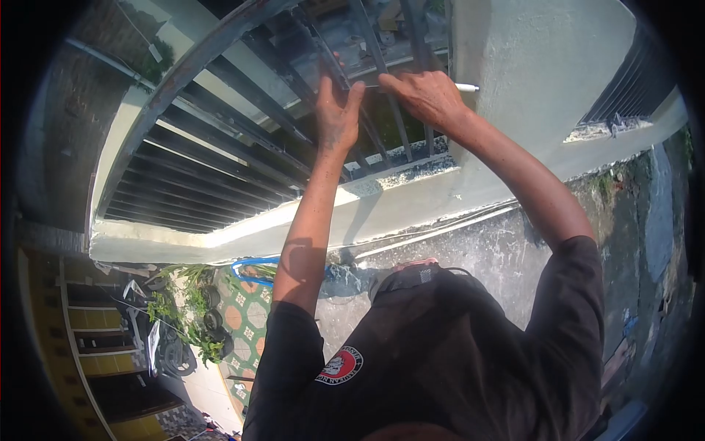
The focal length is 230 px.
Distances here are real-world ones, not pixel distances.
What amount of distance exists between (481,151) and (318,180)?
23.7cm

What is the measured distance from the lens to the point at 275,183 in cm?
59.9

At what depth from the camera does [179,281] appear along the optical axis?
194.6 centimetres

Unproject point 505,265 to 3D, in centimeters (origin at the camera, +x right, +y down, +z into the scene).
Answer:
(121.0, 34.0, 155.5)

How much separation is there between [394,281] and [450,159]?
1.280ft

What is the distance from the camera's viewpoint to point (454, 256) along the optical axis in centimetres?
169.3

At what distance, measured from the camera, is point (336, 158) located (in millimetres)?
329

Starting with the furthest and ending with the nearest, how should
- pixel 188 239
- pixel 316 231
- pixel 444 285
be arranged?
pixel 188 239 → pixel 444 285 → pixel 316 231

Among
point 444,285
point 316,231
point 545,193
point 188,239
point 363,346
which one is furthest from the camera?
point 188,239

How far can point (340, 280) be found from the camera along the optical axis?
6.660 feet

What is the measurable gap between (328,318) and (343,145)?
1.933 metres

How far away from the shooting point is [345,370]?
242mm

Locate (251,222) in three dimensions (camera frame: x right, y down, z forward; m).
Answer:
(-0.410, -0.008, 0.806)

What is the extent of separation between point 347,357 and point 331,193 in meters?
0.240

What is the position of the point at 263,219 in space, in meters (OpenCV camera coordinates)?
(-0.353, -0.017, 0.791)

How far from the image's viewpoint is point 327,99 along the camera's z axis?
0.288 meters

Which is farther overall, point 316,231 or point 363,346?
point 316,231

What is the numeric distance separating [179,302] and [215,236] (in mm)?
1903

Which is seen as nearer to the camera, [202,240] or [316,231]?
[316,231]

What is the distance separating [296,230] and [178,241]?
757mm

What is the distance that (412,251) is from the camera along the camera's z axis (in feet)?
5.951

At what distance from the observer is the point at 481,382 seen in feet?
0.519
